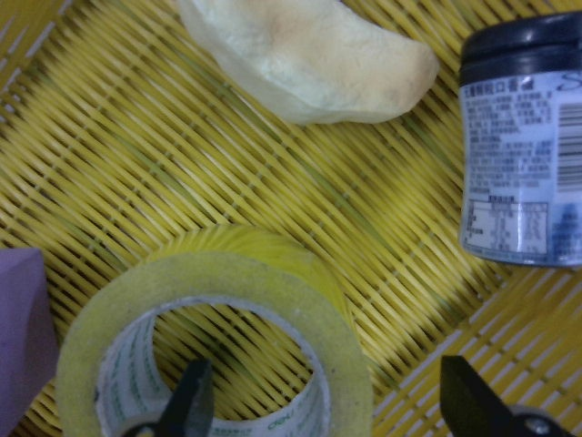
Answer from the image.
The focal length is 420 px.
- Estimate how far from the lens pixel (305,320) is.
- Approx. 5.5 in.
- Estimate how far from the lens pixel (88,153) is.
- Approx. 7.1 in.
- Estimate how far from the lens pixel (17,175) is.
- Approx. 7.2 in.
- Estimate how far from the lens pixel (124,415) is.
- Approx. 6.2 in.
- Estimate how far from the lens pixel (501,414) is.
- Approx. 4.4 in.
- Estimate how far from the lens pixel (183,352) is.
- Approx. 7.8 in.
